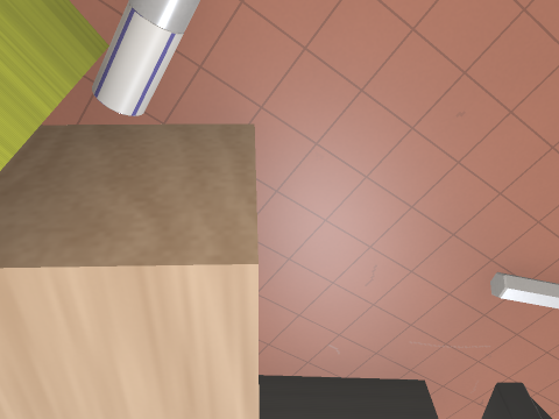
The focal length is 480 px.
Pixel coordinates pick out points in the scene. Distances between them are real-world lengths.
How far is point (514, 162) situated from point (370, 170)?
0.033 meters

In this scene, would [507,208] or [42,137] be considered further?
[507,208]

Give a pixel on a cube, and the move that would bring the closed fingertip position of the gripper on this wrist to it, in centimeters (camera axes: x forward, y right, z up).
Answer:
(107, 276), offset (-4.7, -1.8, 3.5)

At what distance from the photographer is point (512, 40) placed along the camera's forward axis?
0.095 meters

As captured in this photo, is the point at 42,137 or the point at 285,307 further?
the point at 285,307

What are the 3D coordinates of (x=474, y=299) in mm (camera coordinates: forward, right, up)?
(135, 54, -25)

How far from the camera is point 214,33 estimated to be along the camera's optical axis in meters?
0.091

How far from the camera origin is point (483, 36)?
0.094m

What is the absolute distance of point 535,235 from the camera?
123mm

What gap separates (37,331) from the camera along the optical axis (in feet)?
0.225

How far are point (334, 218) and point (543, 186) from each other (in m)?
0.050

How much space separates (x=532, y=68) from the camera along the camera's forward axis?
9.8 centimetres

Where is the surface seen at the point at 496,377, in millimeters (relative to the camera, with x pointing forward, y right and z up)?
(155, 70, -54)

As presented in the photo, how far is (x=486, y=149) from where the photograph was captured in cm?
10.8

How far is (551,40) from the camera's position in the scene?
0.095 m

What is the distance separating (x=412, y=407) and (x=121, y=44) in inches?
5.02

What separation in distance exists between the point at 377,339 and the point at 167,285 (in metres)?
0.093
